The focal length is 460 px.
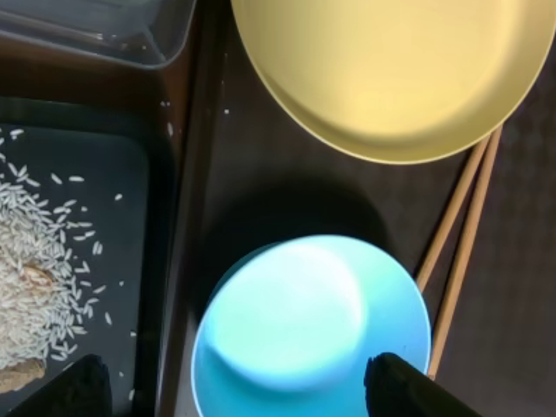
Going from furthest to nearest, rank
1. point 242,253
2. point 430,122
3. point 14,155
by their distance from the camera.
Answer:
point 430,122 → point 242,253 → point 14,155

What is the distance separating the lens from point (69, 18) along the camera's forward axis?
0.20 meters

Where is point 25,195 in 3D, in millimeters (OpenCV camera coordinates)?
(-121, -6, 209)

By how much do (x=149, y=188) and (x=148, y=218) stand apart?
0.01 metres

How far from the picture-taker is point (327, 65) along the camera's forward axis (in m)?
0.25

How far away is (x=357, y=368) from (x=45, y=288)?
0.18m

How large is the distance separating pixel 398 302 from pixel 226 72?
0.15 m

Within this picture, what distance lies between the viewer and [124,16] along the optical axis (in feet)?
0.69

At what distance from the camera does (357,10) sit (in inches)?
9.81

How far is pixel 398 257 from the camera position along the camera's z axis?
0.28 m

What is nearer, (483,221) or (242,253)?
(242,253)

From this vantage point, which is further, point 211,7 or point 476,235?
point 476,235

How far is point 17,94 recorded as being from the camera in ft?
0.67

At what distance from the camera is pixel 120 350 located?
0.763 feet

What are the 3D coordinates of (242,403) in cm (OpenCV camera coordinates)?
(-2.0, 10.6, 24.5)

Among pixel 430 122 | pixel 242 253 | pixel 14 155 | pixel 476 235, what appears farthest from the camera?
pixel 476 235

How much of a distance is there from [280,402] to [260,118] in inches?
6.27

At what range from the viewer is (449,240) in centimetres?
28.6

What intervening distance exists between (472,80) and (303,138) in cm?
10.7

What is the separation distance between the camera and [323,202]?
0.26 m

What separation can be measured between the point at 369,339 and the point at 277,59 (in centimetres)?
16.4

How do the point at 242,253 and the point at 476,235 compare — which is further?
the point at 476,235

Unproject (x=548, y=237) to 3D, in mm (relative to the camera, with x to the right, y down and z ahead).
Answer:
(173, 19, 309)
